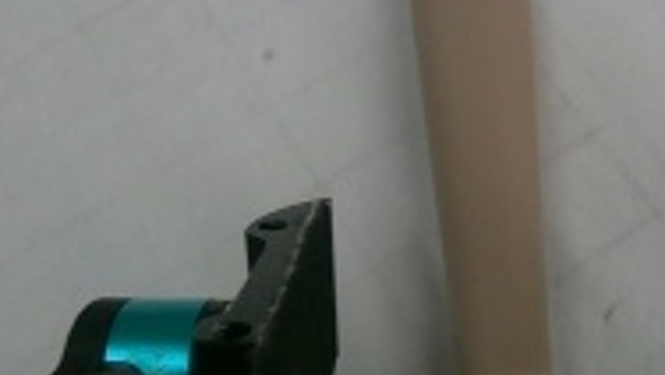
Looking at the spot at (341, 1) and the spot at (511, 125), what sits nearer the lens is the spot at (511, 125).
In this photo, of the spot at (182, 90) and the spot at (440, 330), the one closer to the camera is the spot at (440, 330).
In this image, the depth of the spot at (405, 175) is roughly 14.2 cm.
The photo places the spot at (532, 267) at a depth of 10.4 cm.
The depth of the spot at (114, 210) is 15.1 cm.
